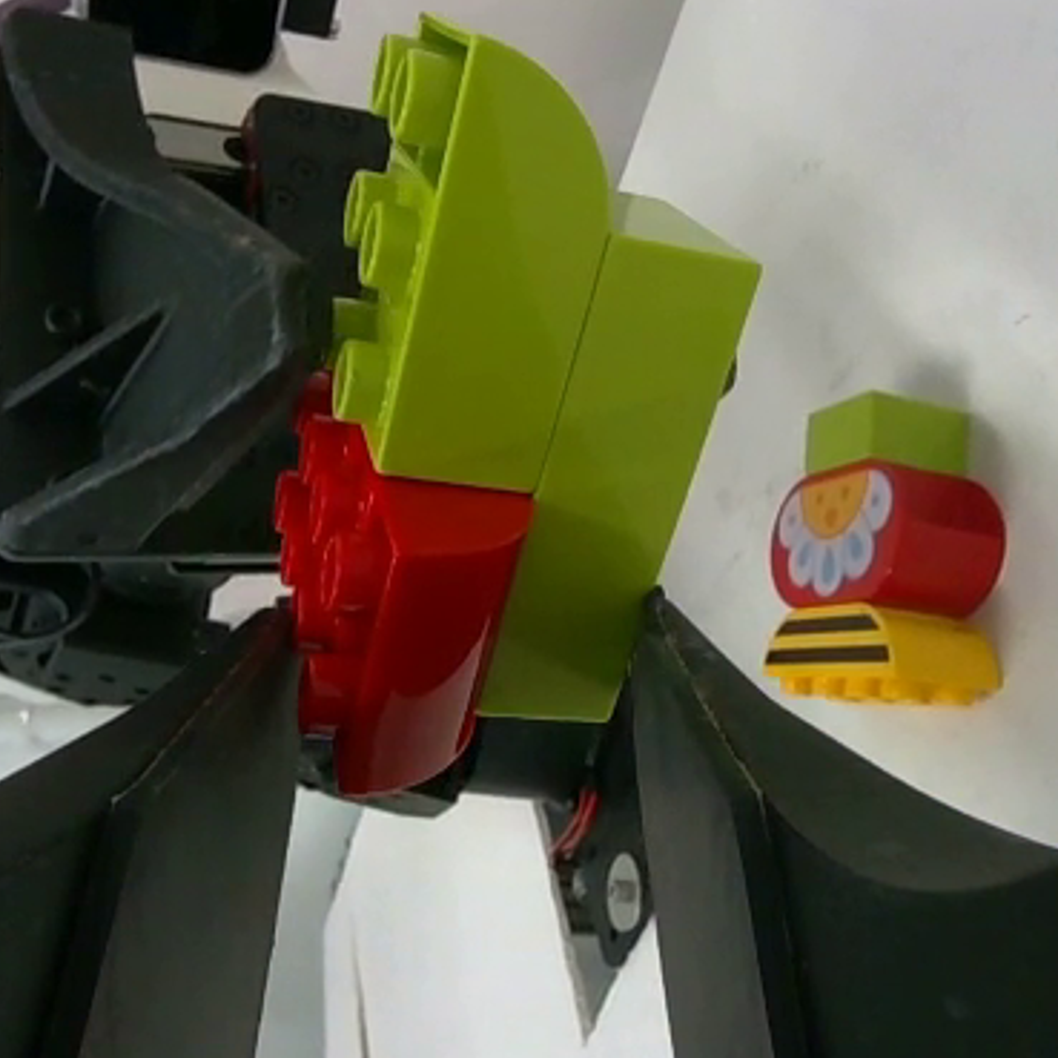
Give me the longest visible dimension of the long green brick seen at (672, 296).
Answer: 6.5 cm
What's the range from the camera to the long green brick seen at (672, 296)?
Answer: 12.8 cm
